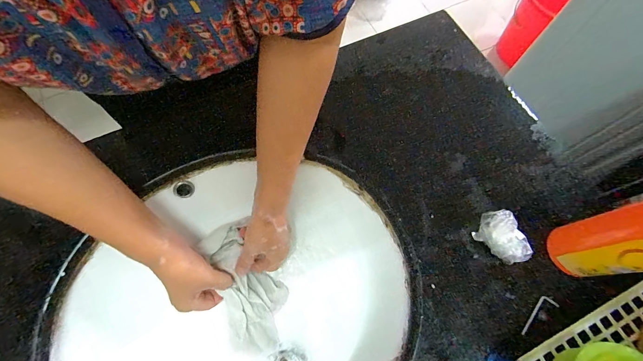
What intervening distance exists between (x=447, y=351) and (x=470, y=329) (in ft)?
0.113

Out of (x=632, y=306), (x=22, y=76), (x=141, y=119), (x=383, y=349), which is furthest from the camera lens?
(x=141, y=119)

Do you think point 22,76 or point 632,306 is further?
point 632,306

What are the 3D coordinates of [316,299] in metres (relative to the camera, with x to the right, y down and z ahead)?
(-0.008, 0.189, 0.485)

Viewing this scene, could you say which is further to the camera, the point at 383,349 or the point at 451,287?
the point at 383,349

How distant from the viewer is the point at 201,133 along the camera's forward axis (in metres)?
0.588

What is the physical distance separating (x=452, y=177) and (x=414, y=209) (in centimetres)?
7.0

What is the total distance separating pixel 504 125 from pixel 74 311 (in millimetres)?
638

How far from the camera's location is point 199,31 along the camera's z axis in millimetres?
257

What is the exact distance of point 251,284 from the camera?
18.26 inches

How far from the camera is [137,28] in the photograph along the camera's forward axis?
22.6 centimetres

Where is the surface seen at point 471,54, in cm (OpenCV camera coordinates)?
(23.7, -19.9, 48.1)

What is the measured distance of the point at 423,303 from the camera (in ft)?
1.126

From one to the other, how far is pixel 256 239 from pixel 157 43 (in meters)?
0.246

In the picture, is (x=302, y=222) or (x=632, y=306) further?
(x=302, y=222)

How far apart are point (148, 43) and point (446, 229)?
14.31 inches

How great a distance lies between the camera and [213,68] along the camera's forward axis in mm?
331

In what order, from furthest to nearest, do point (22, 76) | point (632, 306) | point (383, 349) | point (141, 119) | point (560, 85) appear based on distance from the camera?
point (560, 85) > point (141, 119) > point (383, 349) > point (632, 306) > point (22, 76)

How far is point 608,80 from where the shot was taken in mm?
828

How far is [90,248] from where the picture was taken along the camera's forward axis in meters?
0.384

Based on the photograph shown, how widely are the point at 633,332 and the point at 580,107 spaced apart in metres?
0.897

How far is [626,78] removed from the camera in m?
0.770

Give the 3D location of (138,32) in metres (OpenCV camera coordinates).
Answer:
(-0.138, -0.111, 0.230)
